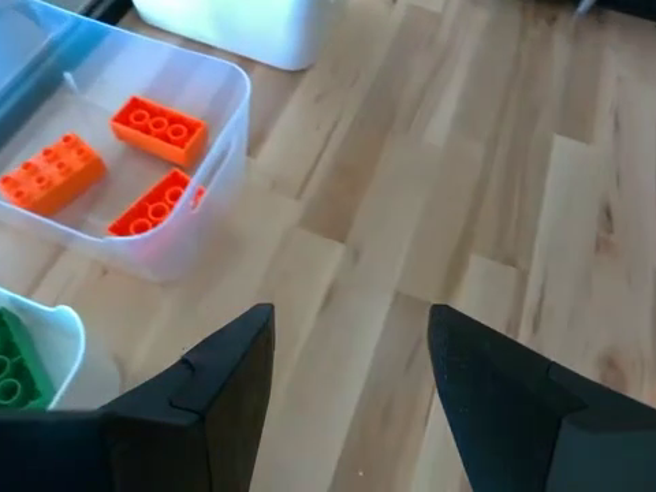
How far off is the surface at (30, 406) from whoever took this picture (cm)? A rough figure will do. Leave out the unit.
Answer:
23
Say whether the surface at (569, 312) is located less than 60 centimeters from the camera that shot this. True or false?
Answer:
True
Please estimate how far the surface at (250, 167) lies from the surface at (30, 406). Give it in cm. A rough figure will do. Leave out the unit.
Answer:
21
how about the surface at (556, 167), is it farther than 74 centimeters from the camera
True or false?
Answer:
False
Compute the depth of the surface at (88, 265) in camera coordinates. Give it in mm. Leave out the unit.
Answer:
300
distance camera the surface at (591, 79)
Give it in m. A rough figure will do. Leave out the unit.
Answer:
0.42
